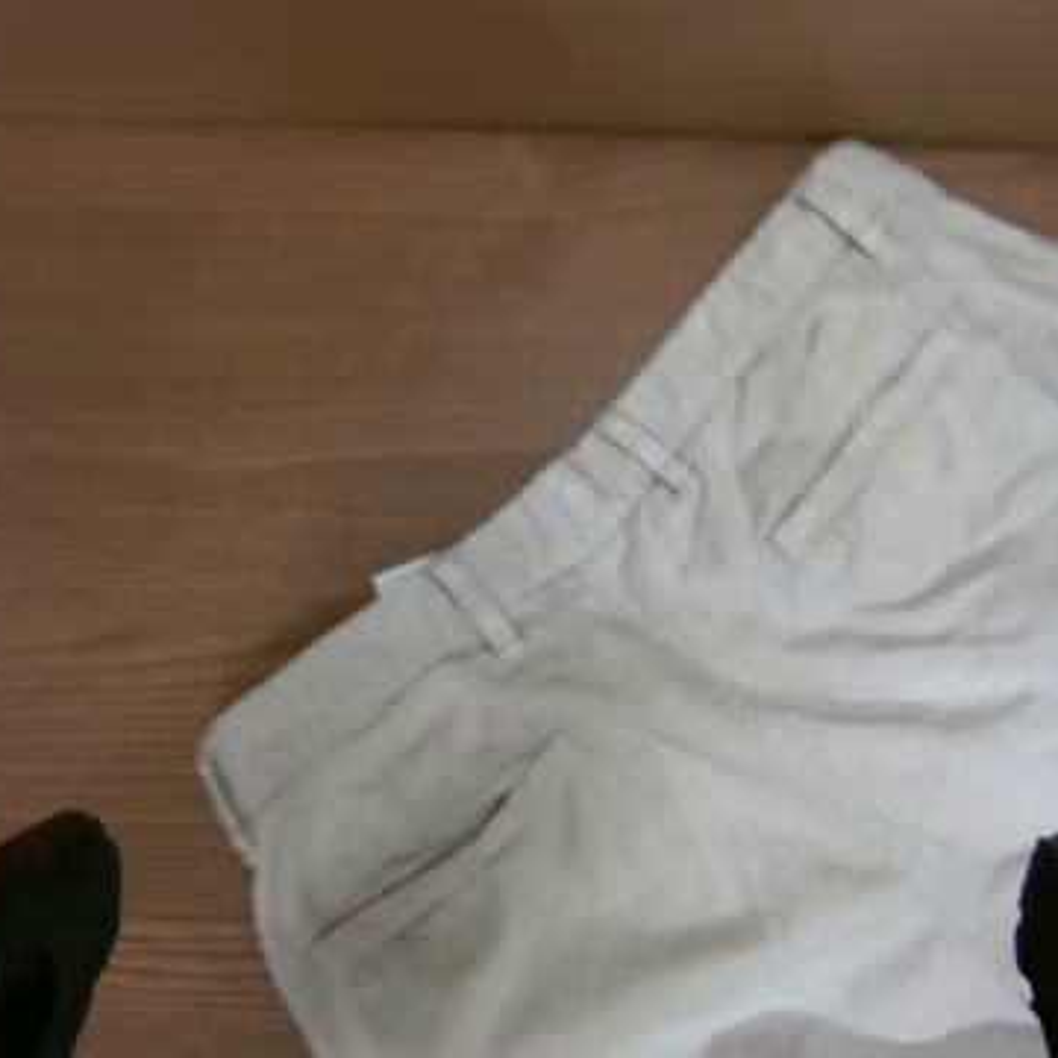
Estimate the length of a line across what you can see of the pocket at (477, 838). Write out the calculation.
True size ≈ 12.8 cm
Endpoints: (333, 962), (563, 765)
Apparent size = √((563 − 333)² + (962 − 765)²) = 303 px
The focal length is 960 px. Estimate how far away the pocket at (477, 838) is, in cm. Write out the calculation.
Depth = focal length × true size / apparent size = 960 × 12.8 / 303 = 40.6 cm
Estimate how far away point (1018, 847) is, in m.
0.418
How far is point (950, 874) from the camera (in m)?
0.416
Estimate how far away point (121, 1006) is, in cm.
40.0
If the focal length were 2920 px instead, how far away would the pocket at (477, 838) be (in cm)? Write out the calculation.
Depth = focal length × true size / apparent size = 2920 × 12.8 / 303 = 123.4 cm
